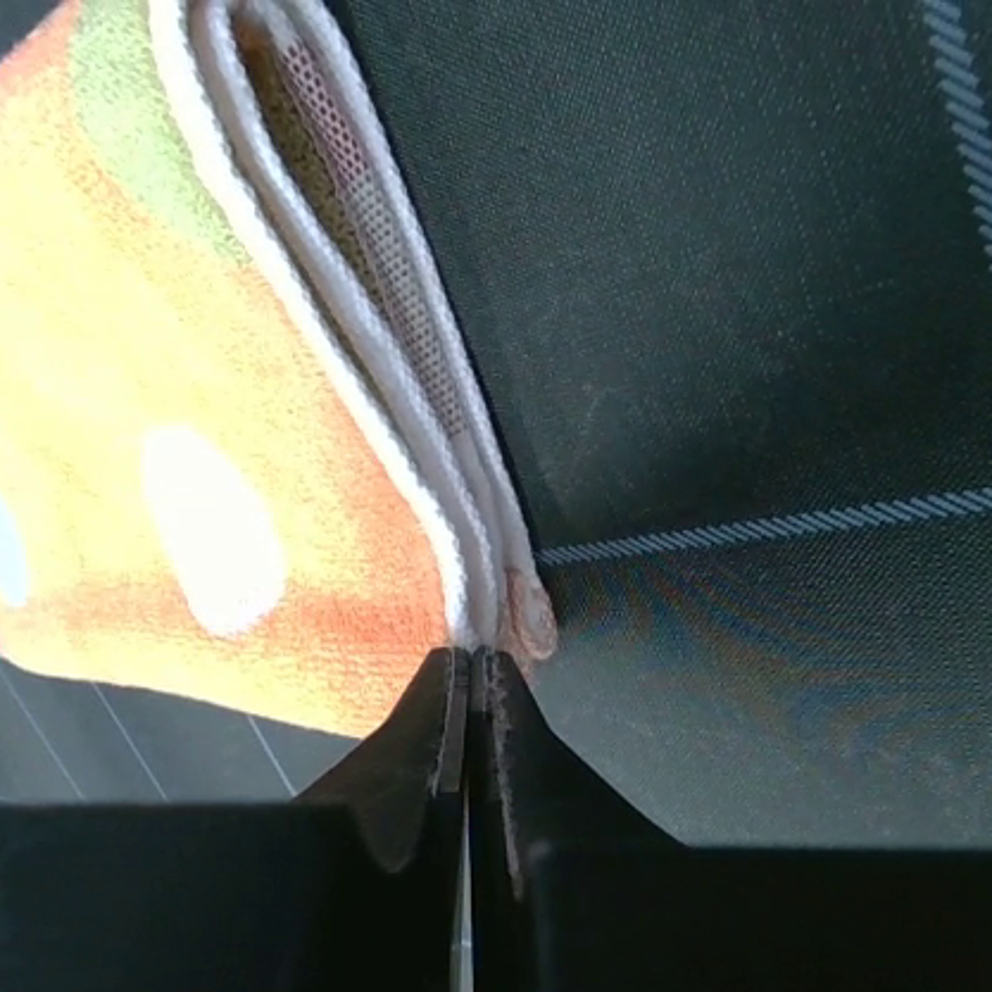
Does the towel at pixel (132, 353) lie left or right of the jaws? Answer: Left
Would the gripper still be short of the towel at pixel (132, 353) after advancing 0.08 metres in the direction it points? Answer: No
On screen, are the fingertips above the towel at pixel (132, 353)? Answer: No
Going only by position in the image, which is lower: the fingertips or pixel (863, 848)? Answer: Pixel (863, 848)
